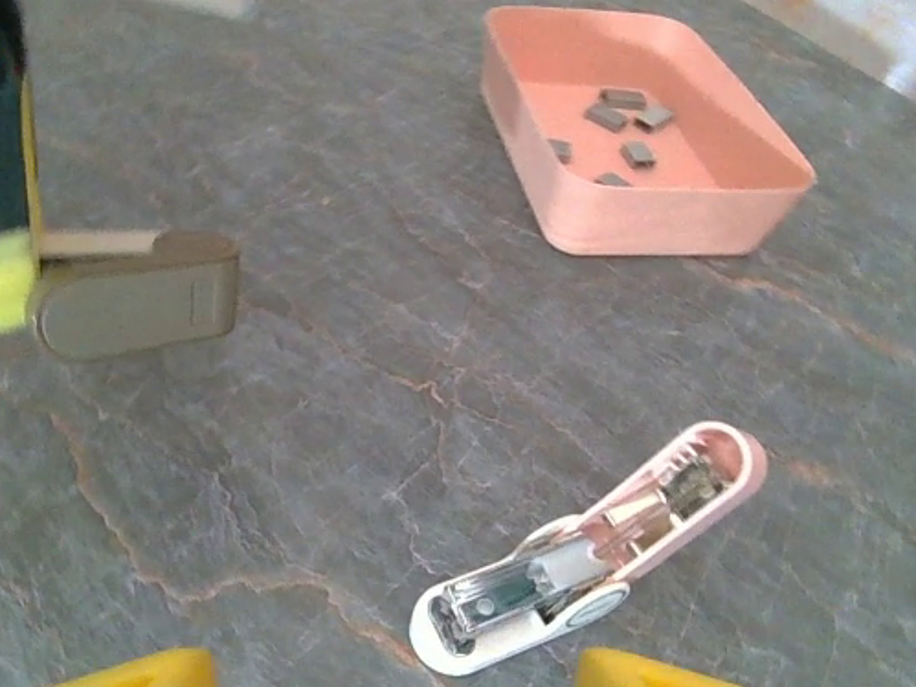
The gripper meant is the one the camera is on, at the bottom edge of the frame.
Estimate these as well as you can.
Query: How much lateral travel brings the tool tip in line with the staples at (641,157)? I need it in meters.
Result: right 0.138
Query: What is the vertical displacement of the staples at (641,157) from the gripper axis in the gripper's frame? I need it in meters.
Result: up 0.026
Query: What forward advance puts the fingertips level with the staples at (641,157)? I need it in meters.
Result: 0.354
